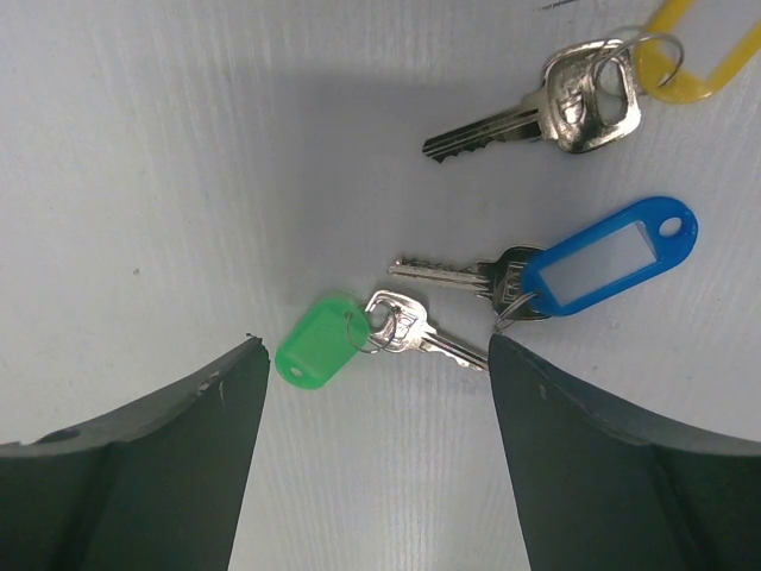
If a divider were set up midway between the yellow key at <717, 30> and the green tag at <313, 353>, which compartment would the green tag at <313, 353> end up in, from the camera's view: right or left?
left
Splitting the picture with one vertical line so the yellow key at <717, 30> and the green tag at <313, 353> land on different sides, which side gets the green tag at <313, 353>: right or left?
left
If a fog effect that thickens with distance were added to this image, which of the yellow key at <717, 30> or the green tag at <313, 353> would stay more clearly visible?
the yellow key
